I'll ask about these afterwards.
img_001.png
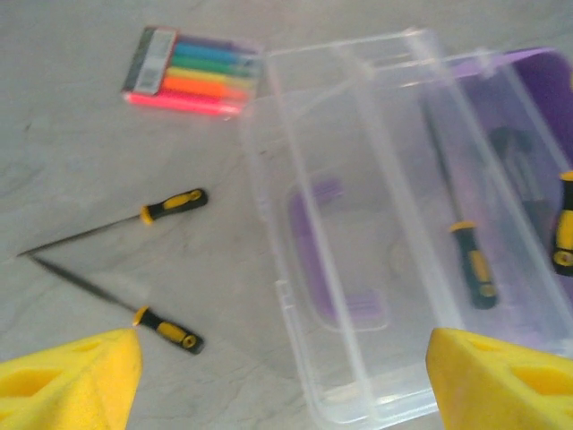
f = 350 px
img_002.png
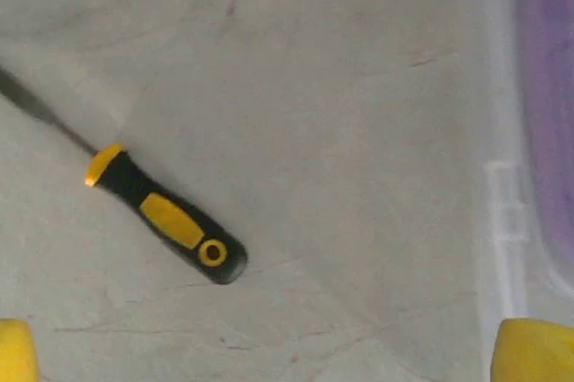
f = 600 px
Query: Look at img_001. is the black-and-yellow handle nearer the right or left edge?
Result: Right
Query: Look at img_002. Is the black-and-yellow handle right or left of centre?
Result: Left
